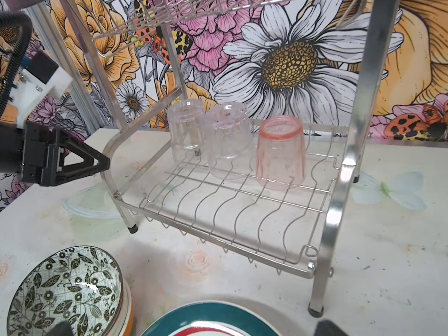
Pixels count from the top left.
Considering only the image's vertical axis, the way the translucent pinkish cup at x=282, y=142 lies from the chrome dish rack at x=279, y=228 is up.
To avoid the translucent pinkish cup, the gripper should sidestep left.
Increasing the gripper's distance from the chrome dish rack at x=279, y=228 requires a lateral move to the left.
